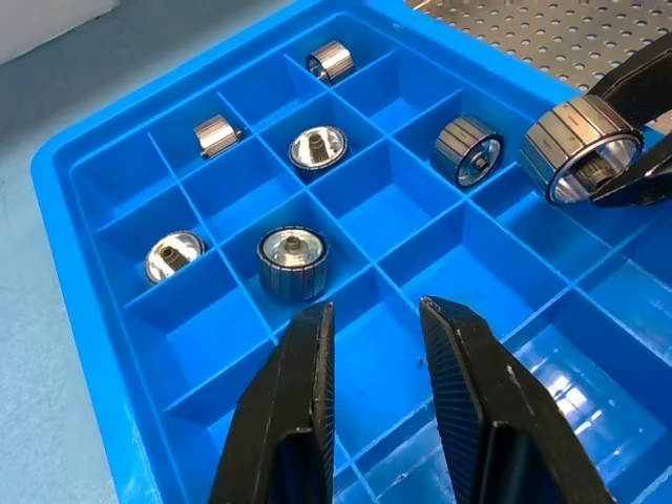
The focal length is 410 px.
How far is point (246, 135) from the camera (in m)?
0.25
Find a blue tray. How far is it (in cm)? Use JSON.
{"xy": [570, 284], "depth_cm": 15.2}
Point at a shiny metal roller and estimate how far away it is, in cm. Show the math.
Pixel: (292, 252)
Edge pixels: (292, 226), (292, 300)
Apparent size = 300 - 226 = 74 px
Actual size: about 3.8 cm
Distance = focal length * actual size / apparent size = 410 * 3.8 / 74 = 21.1 cm
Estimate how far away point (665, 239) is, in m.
0.17
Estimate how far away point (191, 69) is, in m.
0.25
